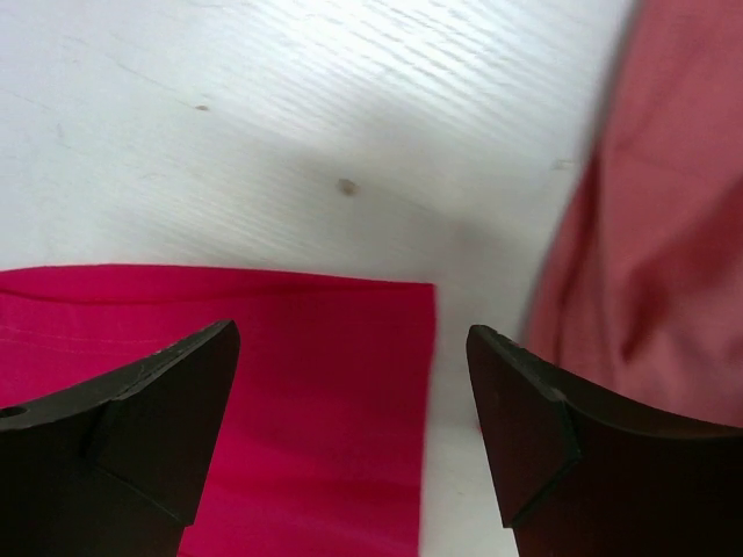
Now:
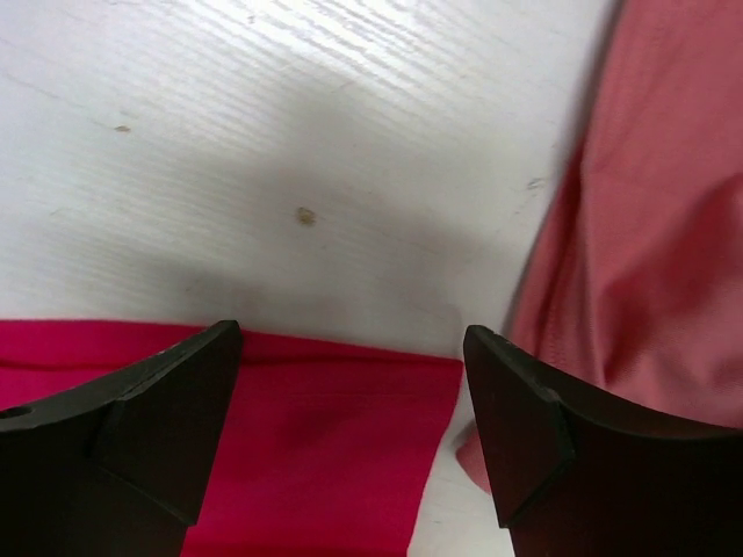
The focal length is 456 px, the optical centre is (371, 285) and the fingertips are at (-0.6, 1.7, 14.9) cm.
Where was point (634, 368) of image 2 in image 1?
[653, 345]
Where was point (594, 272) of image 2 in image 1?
[617, 252]
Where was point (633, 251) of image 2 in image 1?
[656, 233]
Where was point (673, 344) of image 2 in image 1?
[693, 322]
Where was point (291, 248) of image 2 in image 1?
[334, 215]
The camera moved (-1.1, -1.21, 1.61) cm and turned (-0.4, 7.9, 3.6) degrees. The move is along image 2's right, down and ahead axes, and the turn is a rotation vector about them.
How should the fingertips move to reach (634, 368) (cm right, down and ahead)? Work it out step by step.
In image 1: (653, 345)
Lens distortion: small
With the camera's turn undone = (653, 345) rotated by (0.4, -7.9, -3.6) degrees = (575, 323)
Parallax in x = 575 - 634 = -59 px
Pixels from centre = 575 - 371 = 204 px
Depth = (focal length * move right - pixels from centre * move ahead) / parallax = (456 * (-1.1) - 204 * 1.61) / (-59) = (-501.6 - 328.44) / (-59) = -830.04 / (-59) = 14.1 cm
Right of the camera = (x - centre x) * depth / focal length = (634 - 371) * 14.1 / 456 = 8.1 cm
Down from the camera = (y - centre y) * depth / focal length = (368 - 285) * 14.1 / 456 = 2.6 cm
From the fingertips = (right, down, depth) - fingertips = (8.1, 2.6, 14.1) - (-0.6, 1.7, 14.9) = (8.7, 0.9, -0.8) cm
Would the fingertips close on that exact spot? no
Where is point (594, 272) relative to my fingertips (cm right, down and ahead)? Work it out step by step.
In image 1: (617, 252)
Lens distortion: small
With the camera's turn undone = (617, 252) rotated by (0.4, -7.9, -3.6) degrees = (539, 238)
Parallax in x = 539 - 594 = -55 px
Pixels from centre = 539 - 371 = 168 px
Depth = (focal length * move right - pixels from centre * move ahead) / parallax = (456 * (-1.1) - 168 * 1.61) / (-55) = (-501.6 - 270.48) / (-55) = -772.08 / (-55) = 14.0 cm
Right of the camera = (x - centre x) * depth / focal length = (594 - 371) * 14.0 / 456 = 6.8 cm
Down from the camera = (y - centre y) * depth / focal length = (272 - 285) * 14.0 / 456 = -0.4 cm
From the fingertips = (right, down, depth) - fingertips = (6.8, -0.4, 14.0) - (-0.6, 1.7, 14.9) = (7.4, -2.1, -0.9) cm
Would the fingertips close on that exact spot? no
